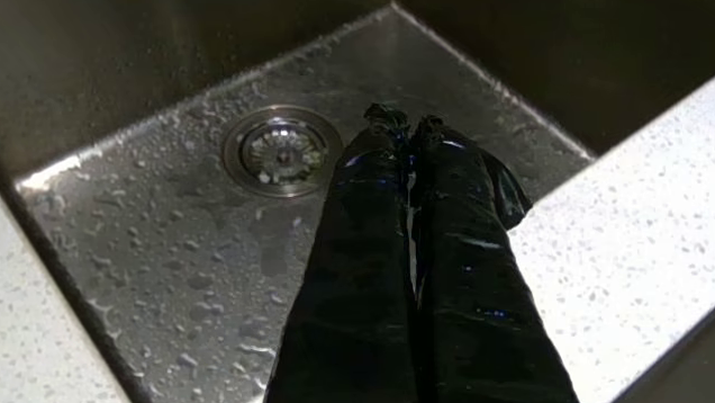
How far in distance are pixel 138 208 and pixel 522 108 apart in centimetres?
37.0

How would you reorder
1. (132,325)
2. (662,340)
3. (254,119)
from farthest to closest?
(254,119) → (132,325) → (662,340)

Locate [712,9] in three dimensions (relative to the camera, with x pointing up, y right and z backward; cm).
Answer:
(14.4, 26.7, -55.5)

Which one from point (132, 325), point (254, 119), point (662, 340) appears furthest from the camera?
point (254, 119)

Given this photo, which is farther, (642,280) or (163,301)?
(163,301)

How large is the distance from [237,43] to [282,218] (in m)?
0.180

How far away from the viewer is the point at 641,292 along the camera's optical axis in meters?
0.376

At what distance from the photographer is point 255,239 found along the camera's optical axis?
600 millimetres

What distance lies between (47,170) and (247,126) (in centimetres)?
17.8

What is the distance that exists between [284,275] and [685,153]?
302 mm

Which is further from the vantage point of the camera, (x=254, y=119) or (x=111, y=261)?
(x=254, y=119)

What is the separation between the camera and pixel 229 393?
516 mm

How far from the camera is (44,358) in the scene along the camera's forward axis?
315 millimetres

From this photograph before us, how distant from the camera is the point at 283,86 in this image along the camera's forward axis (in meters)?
0.712

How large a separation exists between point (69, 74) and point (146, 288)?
0.183m

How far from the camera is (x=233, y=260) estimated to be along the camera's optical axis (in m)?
0.584

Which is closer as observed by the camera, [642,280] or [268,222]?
[642,280]

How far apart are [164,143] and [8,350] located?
1.166ft

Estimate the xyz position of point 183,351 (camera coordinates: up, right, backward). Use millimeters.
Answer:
(-109, -125, -529)

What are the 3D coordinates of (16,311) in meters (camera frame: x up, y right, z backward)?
(-0.050, -0.155, -0.328)

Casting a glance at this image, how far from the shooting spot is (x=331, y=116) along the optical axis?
2.279 feet

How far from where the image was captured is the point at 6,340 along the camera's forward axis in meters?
0.320

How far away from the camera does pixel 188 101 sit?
677 millimetres
